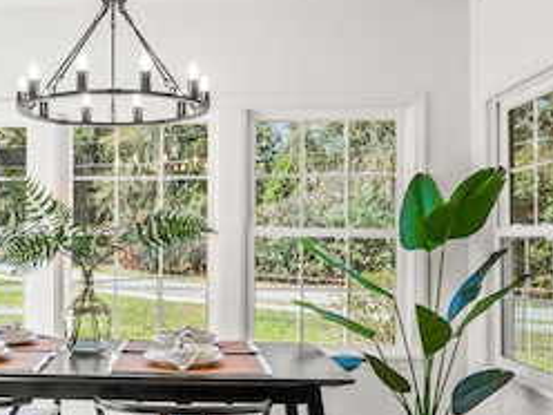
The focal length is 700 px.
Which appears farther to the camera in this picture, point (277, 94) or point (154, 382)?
point (277, 94)

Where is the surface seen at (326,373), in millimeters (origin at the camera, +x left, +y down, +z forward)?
(-162, 573, 2448)

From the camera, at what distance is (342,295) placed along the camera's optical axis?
4197 mm

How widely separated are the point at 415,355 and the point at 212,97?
1869 mm

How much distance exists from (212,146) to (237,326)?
3.46 feet

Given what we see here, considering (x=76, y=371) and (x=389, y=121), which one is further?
(x=389, y=121)

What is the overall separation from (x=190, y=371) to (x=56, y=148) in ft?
6.91

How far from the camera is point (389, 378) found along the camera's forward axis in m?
3.52

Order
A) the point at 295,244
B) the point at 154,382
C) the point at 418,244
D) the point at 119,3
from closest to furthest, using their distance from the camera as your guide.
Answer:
the point at 154,382
the point at 119,3
the point at 418,244
the point at 295,244

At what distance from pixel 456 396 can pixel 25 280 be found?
2422mm

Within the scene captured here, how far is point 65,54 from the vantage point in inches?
158

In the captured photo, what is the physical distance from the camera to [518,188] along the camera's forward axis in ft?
12.6

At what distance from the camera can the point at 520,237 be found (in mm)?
3722

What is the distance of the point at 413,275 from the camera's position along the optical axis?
4.20m

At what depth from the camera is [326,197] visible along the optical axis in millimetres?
4232

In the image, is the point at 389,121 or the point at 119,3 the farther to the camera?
the point at 389,121

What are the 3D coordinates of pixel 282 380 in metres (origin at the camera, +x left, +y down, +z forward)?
(-0.01, 0.57, 2.32)

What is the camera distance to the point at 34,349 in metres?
2.76

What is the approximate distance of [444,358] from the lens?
3977 millimetres

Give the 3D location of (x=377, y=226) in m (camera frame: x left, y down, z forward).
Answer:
(-0.56, 0.12, 4.24)

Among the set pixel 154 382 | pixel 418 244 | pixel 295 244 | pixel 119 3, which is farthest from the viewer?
pixel 295 244

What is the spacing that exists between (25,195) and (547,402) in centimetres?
257

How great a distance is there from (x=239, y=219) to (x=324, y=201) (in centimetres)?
51
